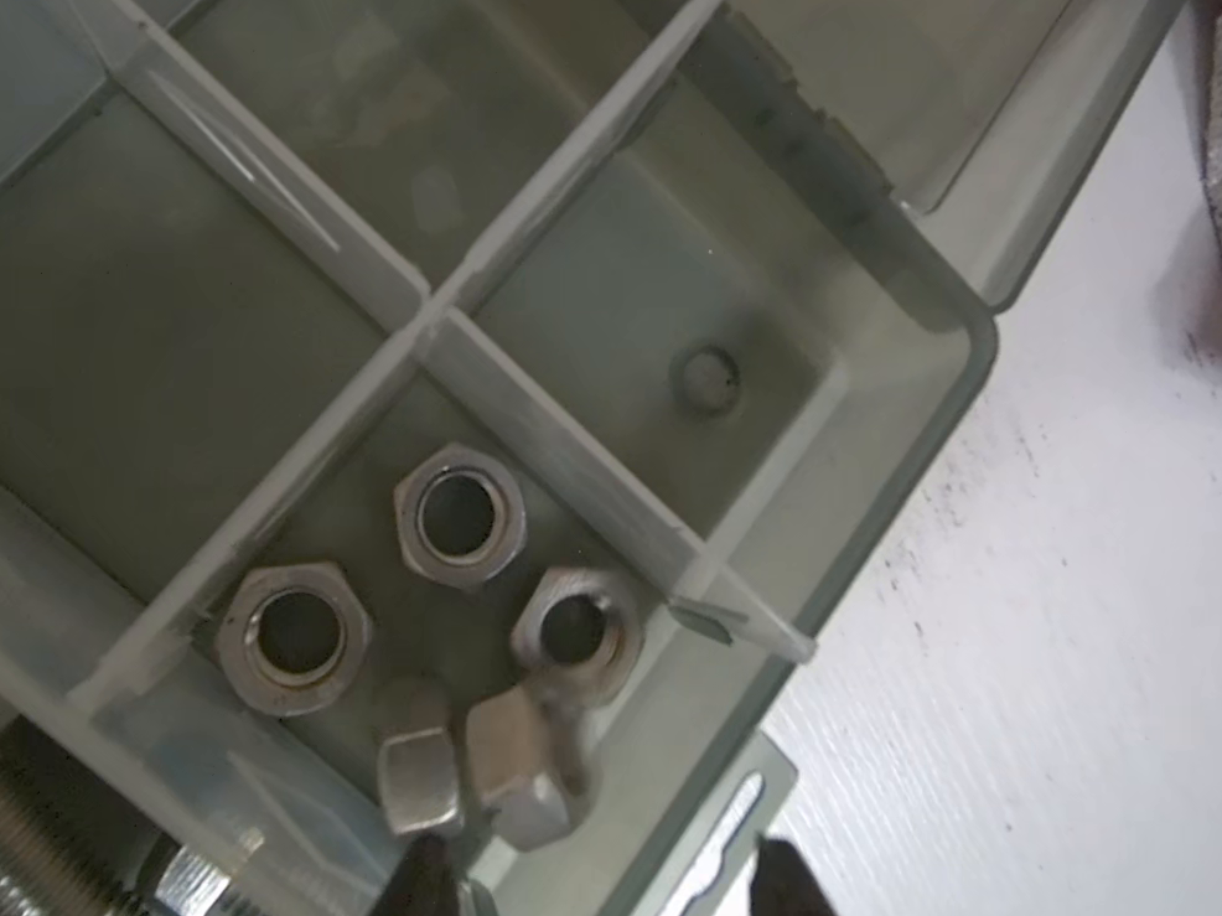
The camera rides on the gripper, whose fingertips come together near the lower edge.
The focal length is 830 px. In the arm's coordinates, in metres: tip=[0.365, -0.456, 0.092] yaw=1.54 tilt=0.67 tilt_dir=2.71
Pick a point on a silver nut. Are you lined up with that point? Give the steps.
Silver nut: pixel (456, 497)
Where the gripper would land if lowered vertically: (513, 782)
Gap right in the picture: about -0.008 m
Gap up in the picture: about 0.046 m
Picture right, in the arm's axes = (cos(yaw), sin(yaw)) = (cos(1.54), sin(1.54)) = (0.031, 1.000)
Picture up, in the arm's axes = (-sin(yaw), cos(yaw)) = (-1.000, 0.031)
Move = gap right * picture right + gap up * picture up = -0.008 * (0.031, 1.000) + 0.046 * (-1.000, 0.031) = (-0.046, -0.007) m
New position = tip + move = (0.365, -0.456) + (-0.046, -0.007) = (0.319, -0.463) m
Distance to move = sqrt((-0.046)^2 + (-0.007)^2) = 0.047 m
Lined up (within 0.02 m)? 0.047 >= 0.02, so no
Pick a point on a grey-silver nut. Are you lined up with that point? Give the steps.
Grey-silver nut: pixel (580, 621)
Where the gripper would land if lowered vertically: (513, 782)
Gap right in the picture: about 0.017 m
Gap up in the picture: about 0.023 m
Picture right, in the arm's axes = (cos(yaw), sin(yaw)) = (cos(1.54), sin(1.54)) = (0.031, 1.000)
Picture up, in the arm's axes = (-sin(yaw), cos(yaw)) = (-1.000, 0.031)
Move = gap right * picture right + gap up * picture up = 0.017 * (0.031, 1.000) + 0.023 * (-1.000, 0.031) = (-0.022, 0.018) m
New position = tip + move = (0.365, -0.456) + (-0.022, 0.018) = (0.343, -0.438) m
Distance to move = sqrt((-0.022)^2 + 0.018^2) = 0.028 m
Lined up (within 0.02 m)? 0.028 >= 0.02, so no
